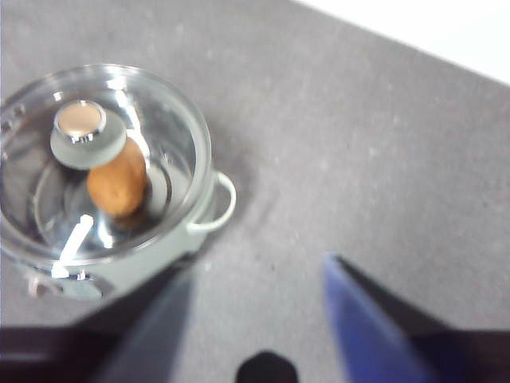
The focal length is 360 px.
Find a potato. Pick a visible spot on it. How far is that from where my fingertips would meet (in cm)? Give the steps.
Where the fingertips would meet: at (261, 259), depth ~ 13.4 cm
Potato: at (117, 186), depth ~ 40.3 cm
Forward = object depth - fingertip depth = 40.3 - 13.4 = 26.9 cm
Right of the fingertips ~ -16.1 cm
Down from the fingertips ~ -3.0 cm
Straight-line distance = sqrt(forward**2 + right**2 + down**2) = sqrt(26.9**2 + (-16.1)**2 + (-3.0)**2) = 31.5 cm
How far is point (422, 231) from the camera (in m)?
0.524
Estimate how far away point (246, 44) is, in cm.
66.8
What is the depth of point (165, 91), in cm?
42.0
